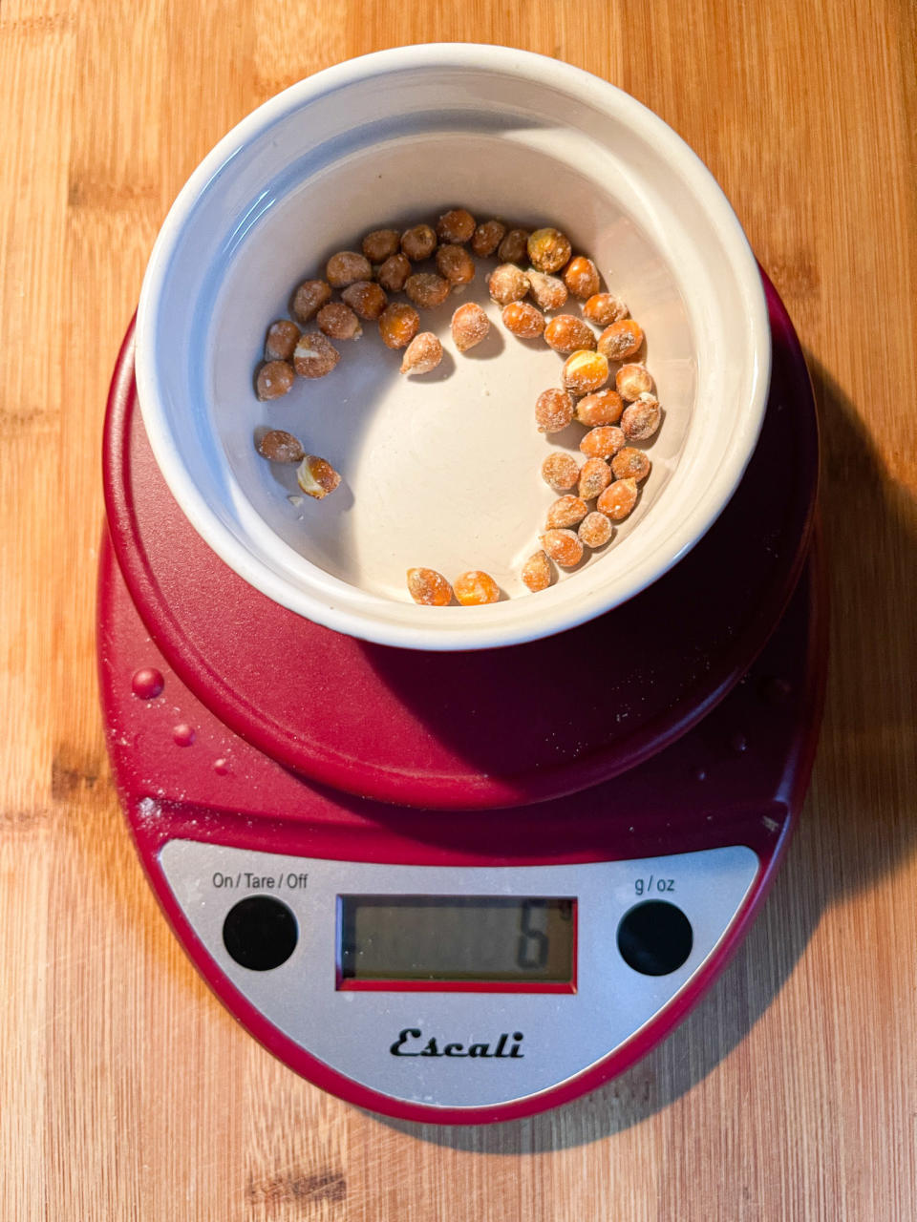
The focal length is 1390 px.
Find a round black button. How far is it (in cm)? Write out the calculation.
Pixel: (260, 933)
Endpoints: (232, 906), (287, 958)
Span in pixels = √((287 − 232)² + (958 − 906)²) = 76 px
Actual span ≈ 1.5 cm
Depth = focal length × actual span ÷ span in pixels = 1390 × 1.5 ÷ 76 = 27.4 cm
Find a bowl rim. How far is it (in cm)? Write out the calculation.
Pixel: (444, 620)
Endpoints: (312, 620), (586, 73)
Span in pixels = √((586 − 312)² + (620 − 73)²) = 612 px
Actual span ≈ 10.2 cm
Depth = focal length × actual span ÷ span in pixels = 1390 × 10.2 ÷ 612 = 23.2 cm
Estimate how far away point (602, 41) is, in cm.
31.2
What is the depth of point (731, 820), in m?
0.283
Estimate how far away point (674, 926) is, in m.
0.284
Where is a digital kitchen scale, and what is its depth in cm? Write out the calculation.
Pixel: (465, 792)
Endpoints: (135, 834), (813, 749)
Span in pixels = √((813 − 135)² + (834 − 749)²) = 683 px
Actual span ≈ 13.8 cm
Depth = focal length × actual span ÷ span in pixels = 1390 × 13.8 ÷ 683 = 28.1 cm
